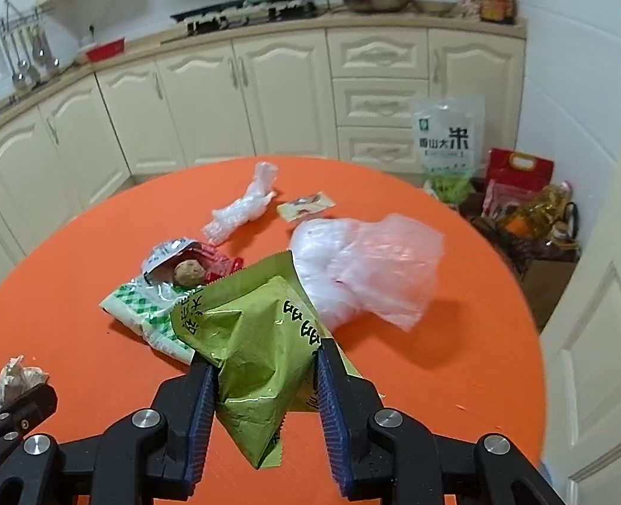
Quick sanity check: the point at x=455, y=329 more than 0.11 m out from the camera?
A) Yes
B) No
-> A) Yes
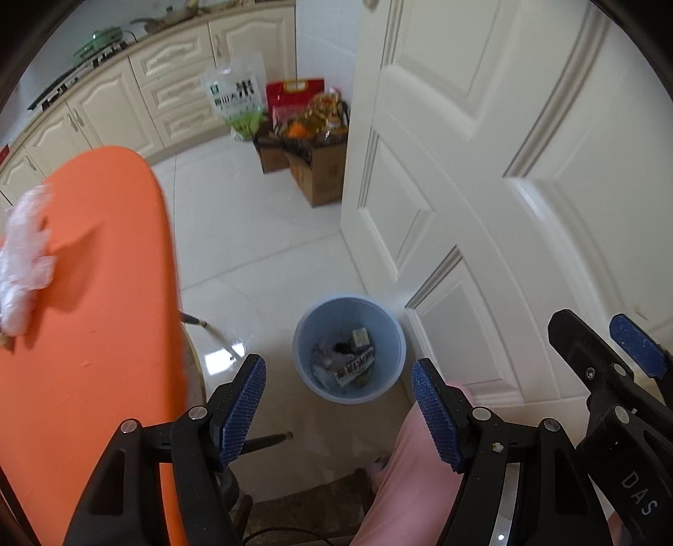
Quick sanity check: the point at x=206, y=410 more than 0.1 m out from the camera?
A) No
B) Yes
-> A) No
